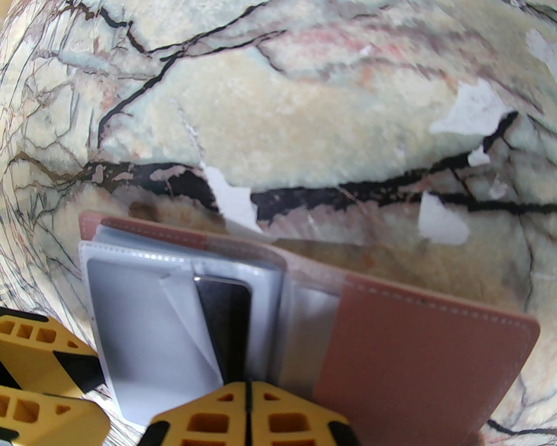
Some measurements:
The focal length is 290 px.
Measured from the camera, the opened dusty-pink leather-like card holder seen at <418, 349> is 57 mm away.
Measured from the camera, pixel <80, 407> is 70 mm away.
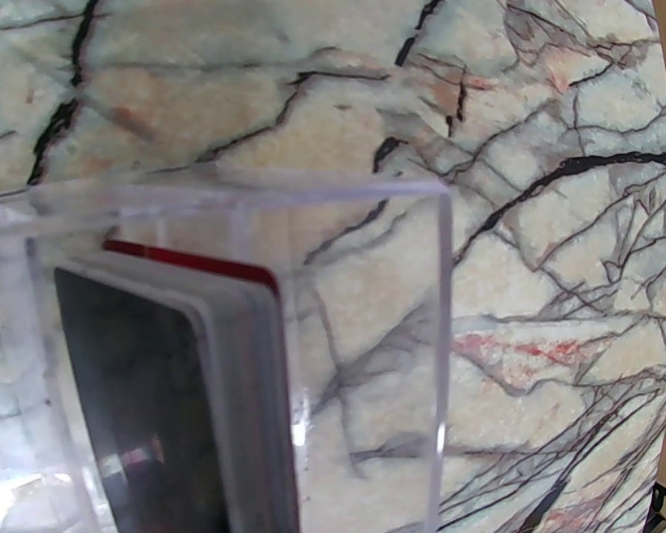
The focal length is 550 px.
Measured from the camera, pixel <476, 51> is 160 mm away.
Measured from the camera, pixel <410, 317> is 169 mm away.
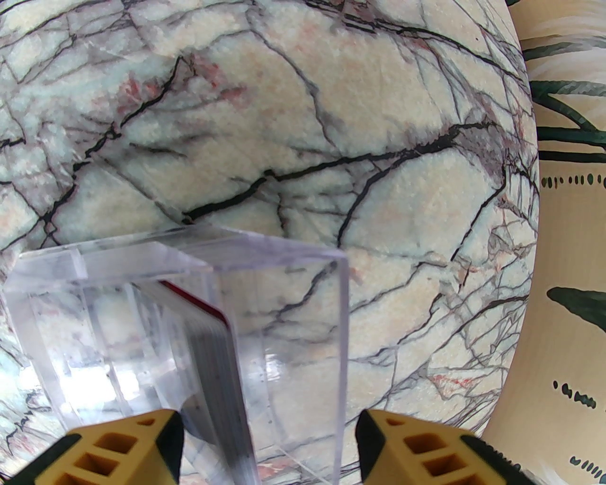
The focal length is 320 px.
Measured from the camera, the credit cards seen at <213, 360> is 67 mm away.
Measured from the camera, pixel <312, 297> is 156 mm away.
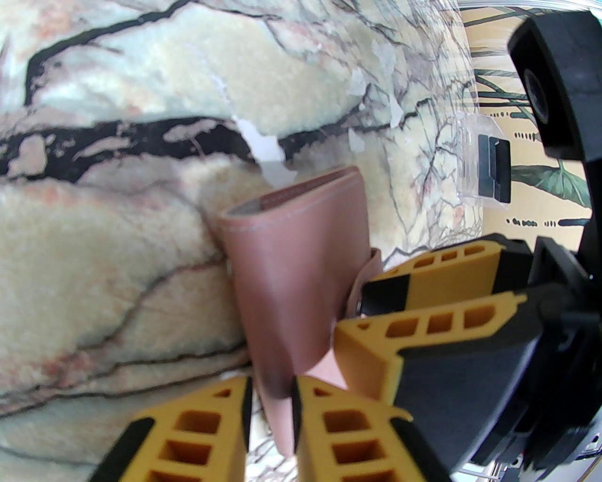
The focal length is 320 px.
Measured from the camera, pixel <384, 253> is 170 mm away.
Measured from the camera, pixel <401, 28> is 178 mm away.
